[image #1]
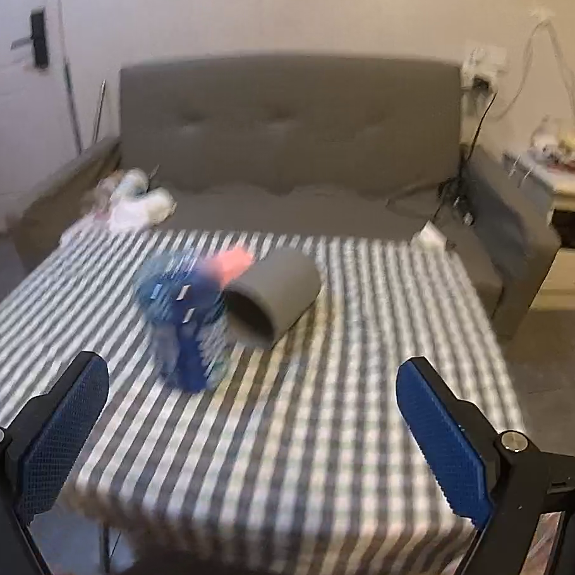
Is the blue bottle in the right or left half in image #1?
Left
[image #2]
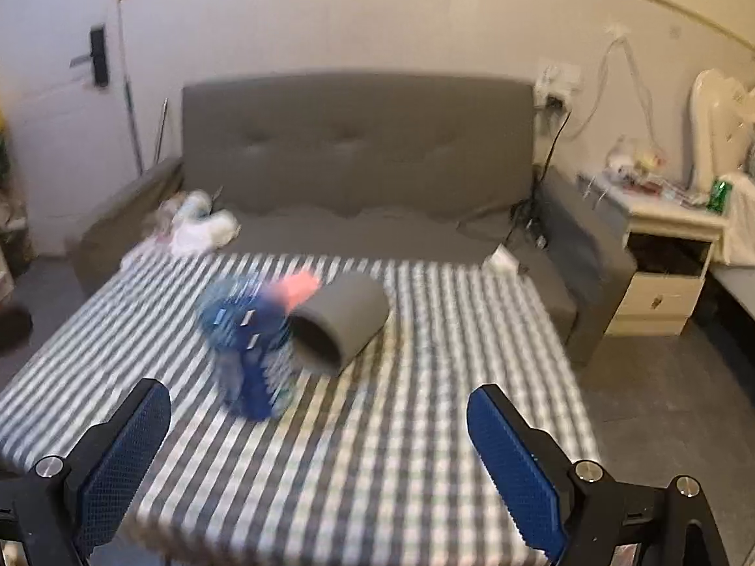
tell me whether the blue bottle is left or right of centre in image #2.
Left
